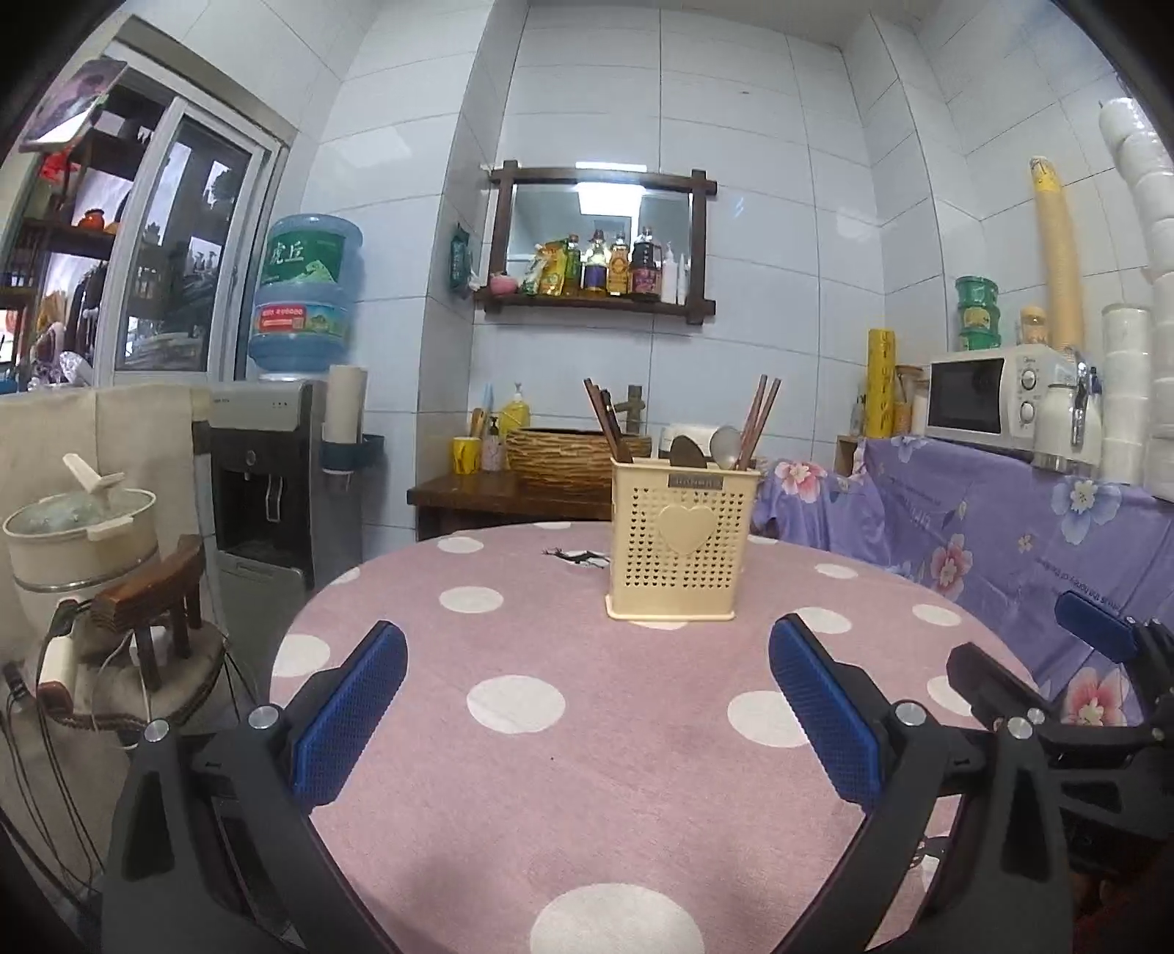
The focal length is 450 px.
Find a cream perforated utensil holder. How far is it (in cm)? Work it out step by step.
Pixel: (679, 521)
Endpoints: (612, 538), (746, 544)
Span in pixels = √((746 - 612)² + (544 - 538)²) = 134 px
True span ≈ 13.4 cm
Depth = focal length · true span / span in pixels = 450 · 13.4 / 134 = 45.0 cm
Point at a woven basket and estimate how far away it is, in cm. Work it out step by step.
Pixel: (544, 455)
Endpoints: (557, 487), (561, 429)
Span in pixels = √((561 - 557)² + (487 - 429)²) = 58 px
True span ≈ 13.8 cm
Depth = focal length · true span / span in pixels = 450 · 13.8 / 58 = 107.1 cm
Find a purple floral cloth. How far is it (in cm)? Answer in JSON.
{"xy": [907, 488], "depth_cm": 98.1}
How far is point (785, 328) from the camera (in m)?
1.370
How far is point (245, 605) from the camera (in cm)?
85.7
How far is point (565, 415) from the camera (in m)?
1.453
